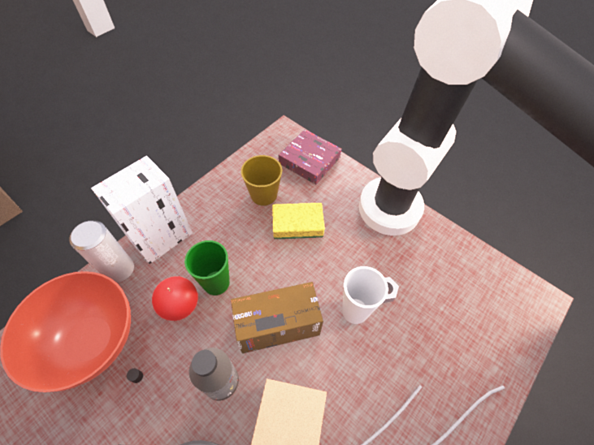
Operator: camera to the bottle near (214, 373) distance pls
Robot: Close to 48.6 cm.
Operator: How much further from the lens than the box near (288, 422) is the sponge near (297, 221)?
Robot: Roughly 19.6 cm farther from the camera.
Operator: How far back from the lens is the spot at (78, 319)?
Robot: Its depth is about 63.8 cm.
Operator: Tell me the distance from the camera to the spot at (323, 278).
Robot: Approximately 69.0 cm.
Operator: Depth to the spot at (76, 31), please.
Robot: I'd say 215.2 cm.
